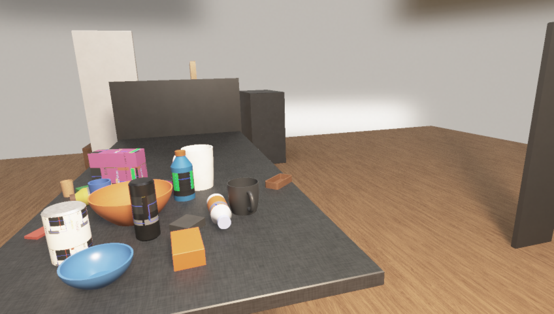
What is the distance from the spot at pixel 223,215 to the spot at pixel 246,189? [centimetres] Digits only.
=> 9.8
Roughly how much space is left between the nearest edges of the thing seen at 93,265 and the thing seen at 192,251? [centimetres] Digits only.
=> 6.7
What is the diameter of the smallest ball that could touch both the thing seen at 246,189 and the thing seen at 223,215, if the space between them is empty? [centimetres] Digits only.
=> 0.7
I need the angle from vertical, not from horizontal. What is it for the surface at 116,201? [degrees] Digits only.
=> 37
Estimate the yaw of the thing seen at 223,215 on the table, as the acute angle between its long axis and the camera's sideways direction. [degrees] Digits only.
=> 71
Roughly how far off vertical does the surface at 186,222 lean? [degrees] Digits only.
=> 90
